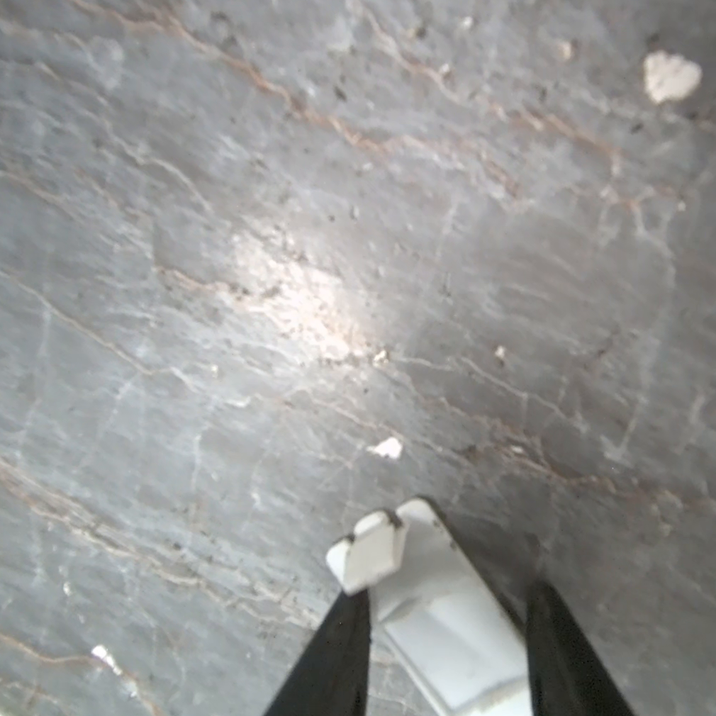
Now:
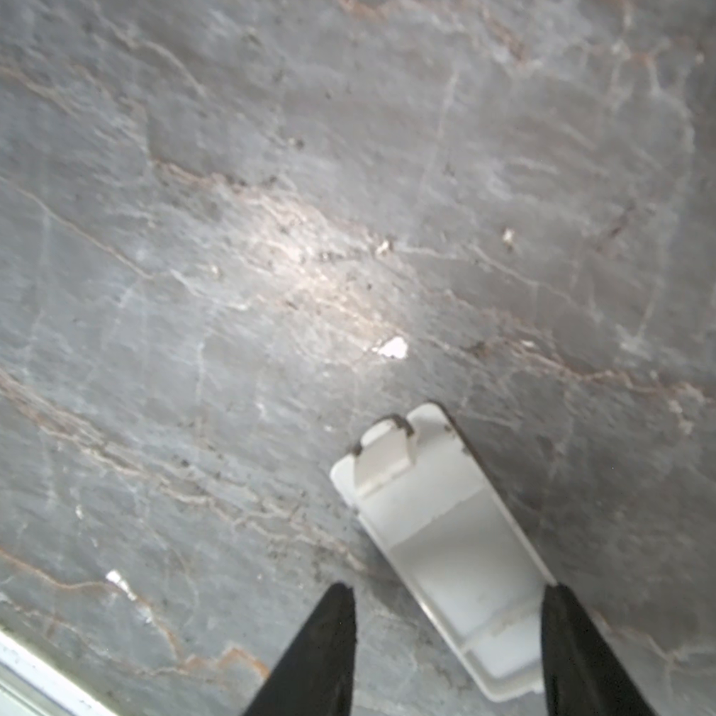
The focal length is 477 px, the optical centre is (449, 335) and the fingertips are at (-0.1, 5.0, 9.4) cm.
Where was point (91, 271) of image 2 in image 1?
[90, 364]
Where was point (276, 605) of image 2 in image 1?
[264, 683]
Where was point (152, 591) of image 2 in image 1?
[138, 667]
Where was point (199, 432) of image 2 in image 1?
[193, 518]
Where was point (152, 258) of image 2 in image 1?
[152, 355]
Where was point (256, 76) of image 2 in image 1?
[262, 196]
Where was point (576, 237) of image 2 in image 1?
[565, 356]
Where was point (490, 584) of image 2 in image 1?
[479, 663]
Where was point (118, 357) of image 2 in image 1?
[114, 445]
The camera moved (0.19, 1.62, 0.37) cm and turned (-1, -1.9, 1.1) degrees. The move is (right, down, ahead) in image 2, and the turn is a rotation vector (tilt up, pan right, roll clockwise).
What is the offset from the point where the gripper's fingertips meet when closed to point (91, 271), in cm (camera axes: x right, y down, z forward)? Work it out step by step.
In image 1: (90, 364)
Lens distortion: small
Without the rotation = (90, 364) rotated by (1, 1.9, -1.1) degrees = (115, 362)
Shift in y = 362 − 271 = 91 px
Pixels from centre = 362 − 335 = 27 px
Depth = (focal length × move down − pixels from centre × move ahead) / shift = (477 × 1.62 − 27 × 0.37) / 91 = (772.74 − 9.99) / 91 = 762.75 / 91 = 8.4 cm
Right of the camera = (x − centre x) × depth / focal length = (91 − 449) × 8.4 / 477 = -6.3 cm
Down from the camera = (y − centre y) × depth / focal length = (271 − 335) × 8.4 / 477 = -1.1 cm
From the fingertips = (right, down, depth) − fingertips = (-6.3, -1.1, 8.4) − (-0.1, 5.0, 9.4) = (-6.2, -6.1, -1.0) cm
Between the fingers? no
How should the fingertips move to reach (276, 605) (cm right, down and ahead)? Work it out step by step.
In image 1: (264, 683)
Lens distortion: small, but non-square pixels can throw off triangulation
Depth by eye ≈ 10.9 cm
Right of the camera ≈ -3.9 cm
Down from the camera ≈ 5.8 cm
From the fingertips = (right, down, depth) − fingertips = (-3.9, 5.8, 10.9) − (-0.1, 5.0, 9.4) = (-3.8, 0.8, 1.5) cm
Between the fingers? maybe
